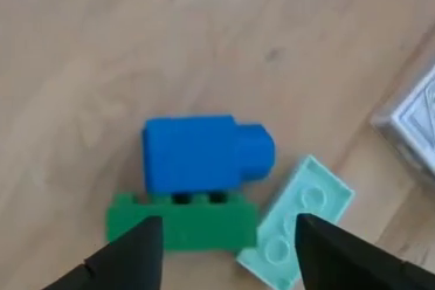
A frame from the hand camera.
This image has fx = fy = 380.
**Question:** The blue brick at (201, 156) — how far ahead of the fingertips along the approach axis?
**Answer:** 5.5 centimeters

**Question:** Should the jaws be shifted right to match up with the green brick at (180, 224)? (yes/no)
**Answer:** No

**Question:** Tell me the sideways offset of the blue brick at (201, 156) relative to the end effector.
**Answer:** 0.6 centimeters to the left

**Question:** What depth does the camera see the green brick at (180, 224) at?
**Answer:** 15.7 centimeters

